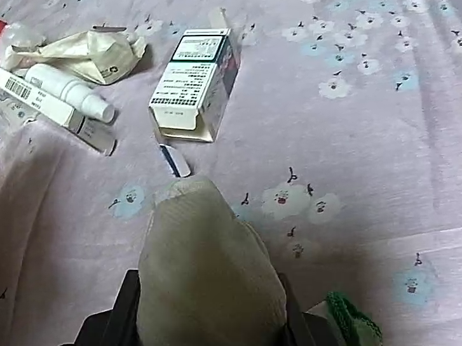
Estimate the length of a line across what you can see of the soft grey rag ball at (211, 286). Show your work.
Actual span ≈ 3.6 cm
Edge pixels: (140, 280), (285, 294)
Span in pixels = √((285 - 140)² + (294 - 280)²) = 146 px
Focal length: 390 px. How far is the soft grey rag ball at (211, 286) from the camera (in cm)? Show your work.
Depth = focal length · actual span / span in pixels = 390 · 3.6 / 146 = 9.6 cm
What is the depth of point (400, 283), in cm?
17.3
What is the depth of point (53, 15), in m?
0.406
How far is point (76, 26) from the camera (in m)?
0.376
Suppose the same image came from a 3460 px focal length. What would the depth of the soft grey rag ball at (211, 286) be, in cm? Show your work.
Depth = focal length · actual span / span in pixels = 3460 · 3.6 / 146 = 85.3 cm
